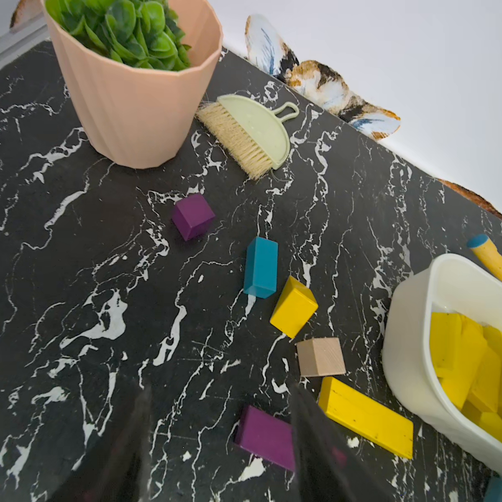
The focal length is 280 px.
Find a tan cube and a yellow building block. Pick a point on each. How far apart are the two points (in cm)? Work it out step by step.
Tan cube: at (321, 361), depth: about 24.6 cm
Yellow building block: at (346, 405), depth: about 25.2 cm
Difference in the image plane: about 4.6 cm
Depth difference = 25.2 - 24.6 = 0.6 cm
Straight-line distance = sqrt(difference in the image plane^2 + depth difference^2) = sqrt(4.6^2 + 0.6^2) = 4.6 cm
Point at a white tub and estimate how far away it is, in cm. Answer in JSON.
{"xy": [452, 285], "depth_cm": 32.1}
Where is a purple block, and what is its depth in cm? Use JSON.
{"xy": [265, 433], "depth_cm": 22.3}
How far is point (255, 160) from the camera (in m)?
0.350
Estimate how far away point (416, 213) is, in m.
0.414
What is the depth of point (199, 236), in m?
0.295
